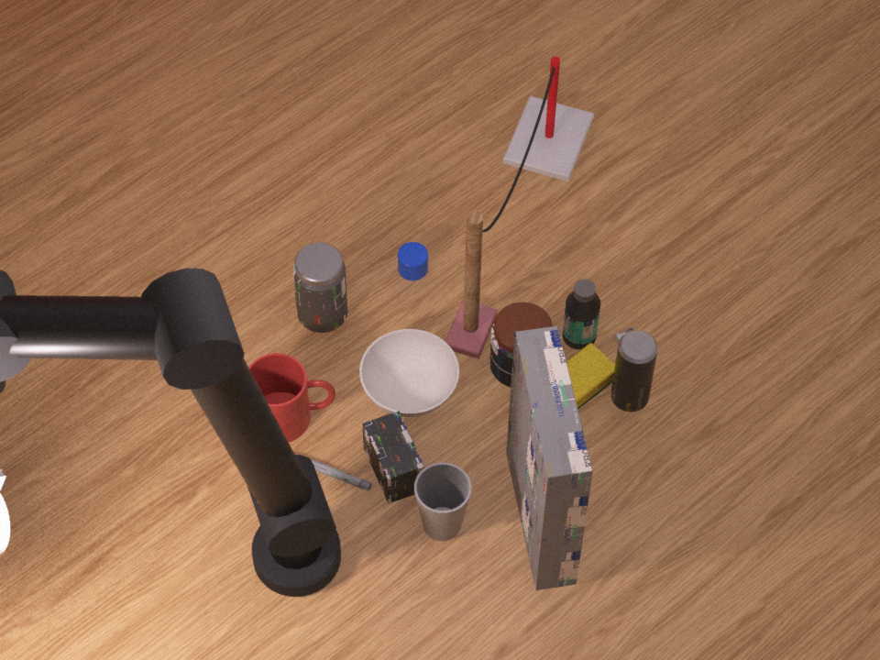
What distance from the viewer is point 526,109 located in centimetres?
303.7

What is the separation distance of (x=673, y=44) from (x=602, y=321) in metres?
0.54

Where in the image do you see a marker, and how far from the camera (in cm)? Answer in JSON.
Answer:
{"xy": [341, 476], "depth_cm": 269.3}

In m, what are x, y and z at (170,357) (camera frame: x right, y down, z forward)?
(-0.279, 0.028, 2.072)

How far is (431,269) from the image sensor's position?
2.89 meters

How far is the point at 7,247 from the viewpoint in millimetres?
2909

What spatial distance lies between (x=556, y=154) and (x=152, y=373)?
0.69 metres

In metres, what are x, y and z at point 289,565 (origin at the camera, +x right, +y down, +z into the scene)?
(-0.194, 0.303, 2.583)

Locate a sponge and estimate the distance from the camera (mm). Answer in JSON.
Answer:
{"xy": [589, 373], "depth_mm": 2764}

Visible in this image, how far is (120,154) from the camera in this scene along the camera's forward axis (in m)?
3.00

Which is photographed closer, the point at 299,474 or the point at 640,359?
the point at 299,474

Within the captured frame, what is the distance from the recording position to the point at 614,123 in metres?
3.04

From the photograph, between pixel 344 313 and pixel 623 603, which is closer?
pixel 623 603

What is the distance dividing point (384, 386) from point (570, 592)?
1.304ft

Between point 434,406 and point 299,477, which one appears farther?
point 434,406

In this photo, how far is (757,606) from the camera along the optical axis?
2.61 m

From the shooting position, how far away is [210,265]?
2.89 metres

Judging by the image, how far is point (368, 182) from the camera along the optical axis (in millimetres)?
2978

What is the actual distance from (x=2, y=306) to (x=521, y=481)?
77.5 cm
